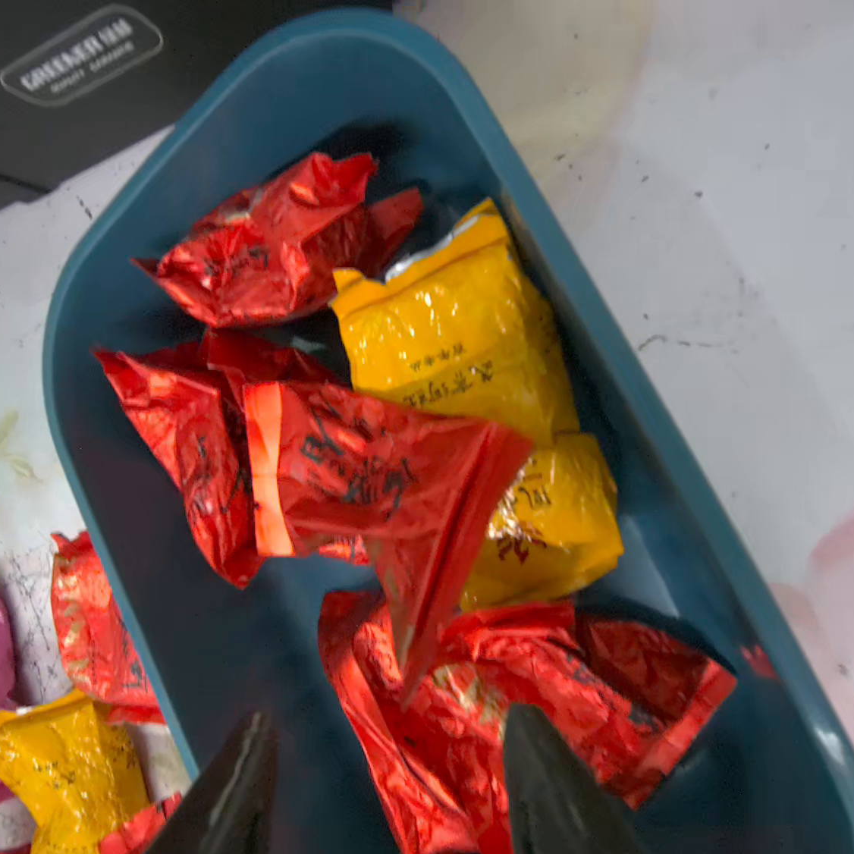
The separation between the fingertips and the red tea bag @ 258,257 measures 0.131 m.
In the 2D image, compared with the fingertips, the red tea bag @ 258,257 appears higher.
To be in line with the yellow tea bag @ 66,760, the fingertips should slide 0.151 m left.
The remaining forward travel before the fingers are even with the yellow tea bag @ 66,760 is 0.089 m.
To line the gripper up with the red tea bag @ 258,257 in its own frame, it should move 0.041 m left and 0.066 m up.
